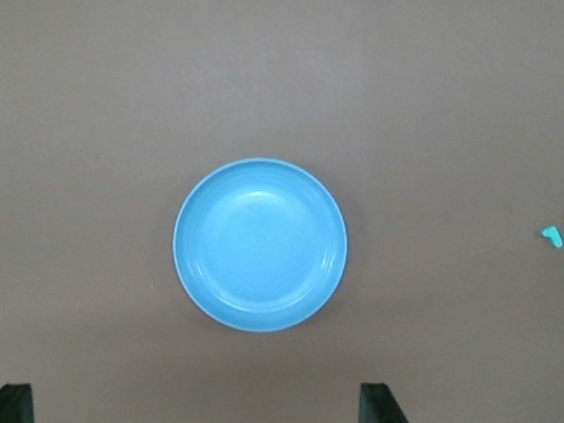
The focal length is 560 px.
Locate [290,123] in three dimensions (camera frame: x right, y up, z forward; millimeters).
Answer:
(9, 103, 647)

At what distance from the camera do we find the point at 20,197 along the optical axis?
636 mm

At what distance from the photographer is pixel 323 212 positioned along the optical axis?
64.3 centimetres

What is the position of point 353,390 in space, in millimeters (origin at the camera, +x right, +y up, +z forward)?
(83, -211, 672)

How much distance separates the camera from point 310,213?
0.65m

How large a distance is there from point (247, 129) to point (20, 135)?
271 mm

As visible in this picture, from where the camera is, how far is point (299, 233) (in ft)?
2.13

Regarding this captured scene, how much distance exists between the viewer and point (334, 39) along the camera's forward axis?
642mm

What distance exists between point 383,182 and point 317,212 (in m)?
0.09

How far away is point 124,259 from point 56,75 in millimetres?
234

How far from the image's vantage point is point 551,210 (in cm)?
66.9

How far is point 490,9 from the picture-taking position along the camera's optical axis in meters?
0.65

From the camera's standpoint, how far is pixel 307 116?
64.7cm

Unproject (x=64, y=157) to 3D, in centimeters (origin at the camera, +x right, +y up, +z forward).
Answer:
(-25.8, 6.4, 63.6)

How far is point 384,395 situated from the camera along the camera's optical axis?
0.473ft

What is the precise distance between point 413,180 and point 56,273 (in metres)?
0.44

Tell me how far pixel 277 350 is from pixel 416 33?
0.40 metres

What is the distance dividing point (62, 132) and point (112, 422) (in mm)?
353
